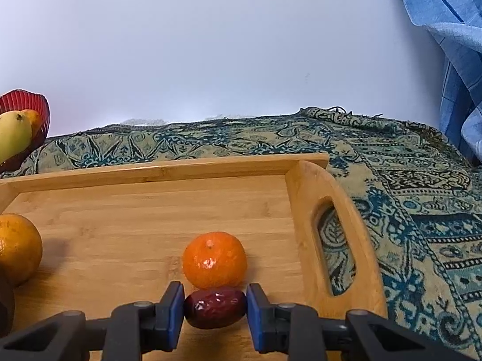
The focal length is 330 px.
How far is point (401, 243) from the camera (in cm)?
21.6
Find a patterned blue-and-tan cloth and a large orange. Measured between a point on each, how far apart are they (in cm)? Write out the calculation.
Patterned blue-and-tan cloth: pixel (470, 274), depth: about 18.1 cm
Large orange: pixel (215, 258), depth: about 17.8 cm
Offset across the image: about 18.4 cm
Depth offset = 18.1 - 17.8 = 0.3 cm
Total distance = sqrt(offset across the image^2 + depth offset^2) = sqrt(18.4^2 + 0.3^2) = 18.4 cm
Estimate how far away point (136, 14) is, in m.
0.531
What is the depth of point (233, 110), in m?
0.618
